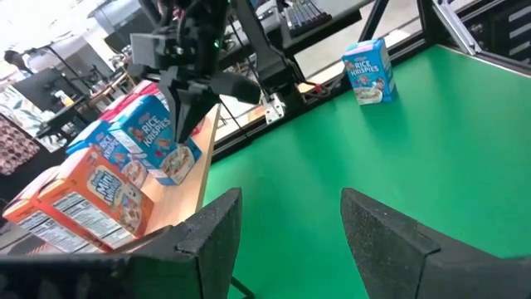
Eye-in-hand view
Question: Poking the blue box at (141, 129) so it moves away from the image's vertical centre line: right or left side?
Answer: Right

Question: Which way should the camera pan to bring the orange cereal box at (89, 193) to the middle of the frame: left or right?
Answer: Left

